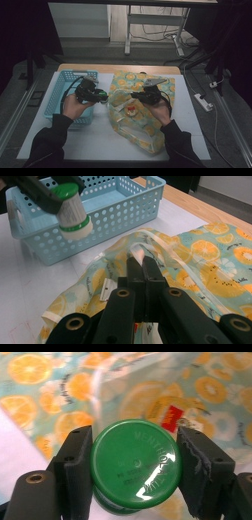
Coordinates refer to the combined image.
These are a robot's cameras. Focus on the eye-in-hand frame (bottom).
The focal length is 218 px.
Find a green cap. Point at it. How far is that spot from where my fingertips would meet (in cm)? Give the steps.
Where the fingertips would meet: pixel (129, 455), depth ≈ 10.8 cm
Green cap: pixel (135, 465), depth ≈ 8.4 cm
Ahead = object depth − fingertip depth = 8.4 − 10.8 = -2.4 cm
Right of the fingertips ≈ 0.1 cm
Down from the fingertips ≈ 0.5 cm
Straight-line distance = √(ahead² + right² + down²) = √((-2.4)² + 0.1² + 0.5²) = 2.5 cm
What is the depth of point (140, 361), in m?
0.164
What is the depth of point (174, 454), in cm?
8.7
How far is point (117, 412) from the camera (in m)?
0.181
